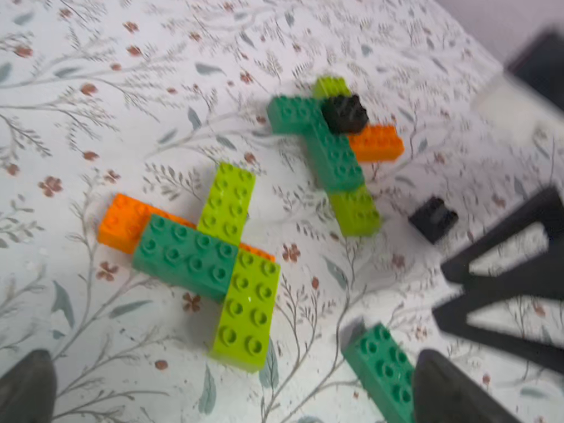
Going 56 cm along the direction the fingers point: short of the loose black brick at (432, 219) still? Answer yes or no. No.
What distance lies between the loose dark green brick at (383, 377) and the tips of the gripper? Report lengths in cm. Approximately 20 cm.
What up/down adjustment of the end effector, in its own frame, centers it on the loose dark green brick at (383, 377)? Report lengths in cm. 15 cm down.
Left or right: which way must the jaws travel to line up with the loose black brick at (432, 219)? Right.
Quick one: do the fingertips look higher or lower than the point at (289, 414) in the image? Higher.
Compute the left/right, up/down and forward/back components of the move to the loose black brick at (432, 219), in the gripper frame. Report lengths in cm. 18 cm right, 12 cm down, 23 cm forward.
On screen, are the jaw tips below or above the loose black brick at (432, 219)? Below.
